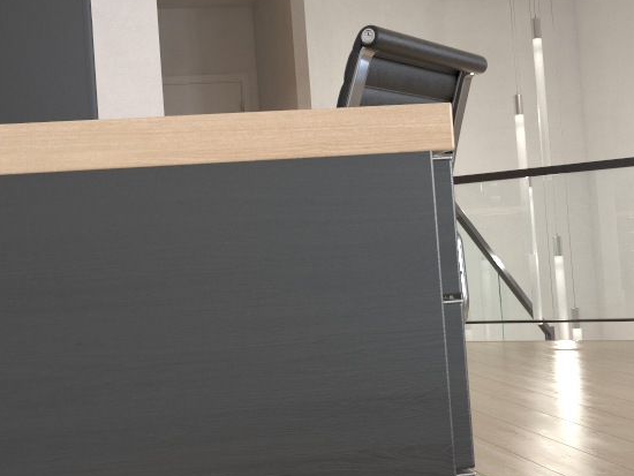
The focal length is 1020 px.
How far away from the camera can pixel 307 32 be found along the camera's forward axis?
7.06 metres

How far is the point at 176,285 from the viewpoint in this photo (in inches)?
33.4

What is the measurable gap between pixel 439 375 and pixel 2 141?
0.42 m

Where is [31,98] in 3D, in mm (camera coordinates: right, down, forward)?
(-376, -184, 1322)

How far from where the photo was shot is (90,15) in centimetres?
136

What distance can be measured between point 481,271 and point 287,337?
5.47m

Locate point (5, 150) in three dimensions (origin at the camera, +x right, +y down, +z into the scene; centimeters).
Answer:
(-26, -7, 82)

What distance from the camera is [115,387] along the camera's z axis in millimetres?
836

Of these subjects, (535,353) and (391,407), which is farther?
(535,353)

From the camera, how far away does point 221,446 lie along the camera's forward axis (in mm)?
854

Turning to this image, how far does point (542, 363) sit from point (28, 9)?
405 cm

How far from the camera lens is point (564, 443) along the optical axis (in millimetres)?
3102

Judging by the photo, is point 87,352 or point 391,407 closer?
point 87,352

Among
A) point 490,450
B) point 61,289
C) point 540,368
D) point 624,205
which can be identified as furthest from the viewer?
point 624,205

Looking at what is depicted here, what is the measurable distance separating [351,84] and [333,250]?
2.89 feet

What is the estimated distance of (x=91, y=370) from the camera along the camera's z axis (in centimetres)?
83

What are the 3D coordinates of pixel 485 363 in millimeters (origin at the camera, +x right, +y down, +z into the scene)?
(827, 618, 5124)

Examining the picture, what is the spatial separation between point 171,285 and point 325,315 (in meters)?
0.13

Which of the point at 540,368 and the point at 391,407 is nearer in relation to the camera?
the point at 391,407

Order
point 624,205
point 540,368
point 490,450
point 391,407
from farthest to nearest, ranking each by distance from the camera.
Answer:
point 624,205 → point 540,368 → point 490,450 → point 391,407

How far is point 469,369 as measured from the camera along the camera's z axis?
4936mm

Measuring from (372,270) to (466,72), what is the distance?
1228 mm

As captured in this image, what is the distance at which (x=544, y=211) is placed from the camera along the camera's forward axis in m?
6.03
